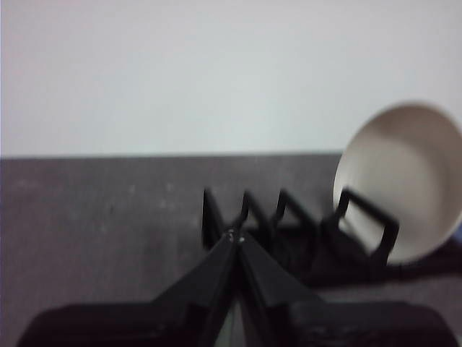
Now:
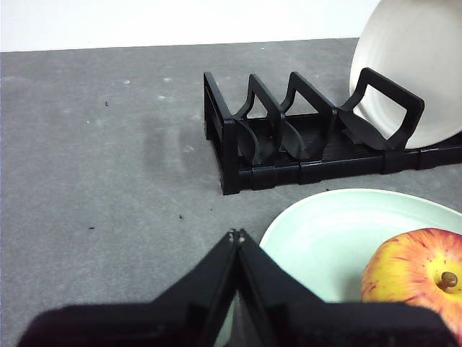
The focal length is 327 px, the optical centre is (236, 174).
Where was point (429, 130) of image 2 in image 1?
[407, 247]
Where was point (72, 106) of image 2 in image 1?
[80, 211]
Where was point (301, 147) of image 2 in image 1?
[291, 258]
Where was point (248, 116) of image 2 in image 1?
[242, 225]
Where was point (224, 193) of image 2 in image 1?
hidden
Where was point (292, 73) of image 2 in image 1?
[281, 190]
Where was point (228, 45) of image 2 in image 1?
[225, 156]
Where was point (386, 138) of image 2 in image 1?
[368, 254]
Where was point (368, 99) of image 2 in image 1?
[351, 214]
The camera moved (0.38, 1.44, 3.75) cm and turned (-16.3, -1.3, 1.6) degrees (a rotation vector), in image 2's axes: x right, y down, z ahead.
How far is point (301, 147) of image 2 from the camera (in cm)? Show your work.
In image 1: (291, 258)
Lens distortion: small
Without the rotation = (291, 258) rotated by (16.3, 1.3, -1.6) degrees = (298, 162)
Parallax in y = 162 - 147 = 15 px
Pixels from centre = 162 - 174 = -12 px
Depth = (focal length * move down - pixels from centre * move ahead) / parallax = (327 * 1.44 - (-12) * 3.75) / 15 = (470.88 - (-45)) / 15 = 515.88 / 15 = 34.4 cm
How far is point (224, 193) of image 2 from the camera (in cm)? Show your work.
In image 1: hidden, so can't triangulate
Estimated depth ~ 31.1 cm
